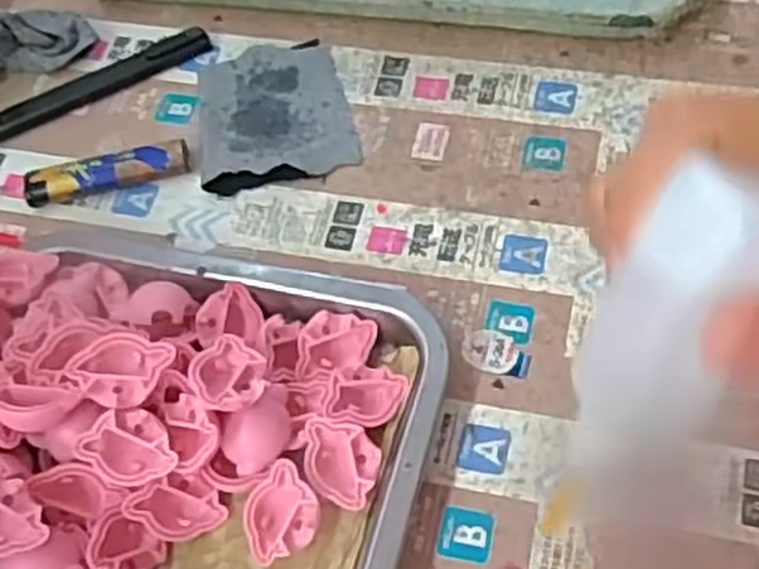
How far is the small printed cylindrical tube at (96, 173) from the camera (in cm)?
45.1
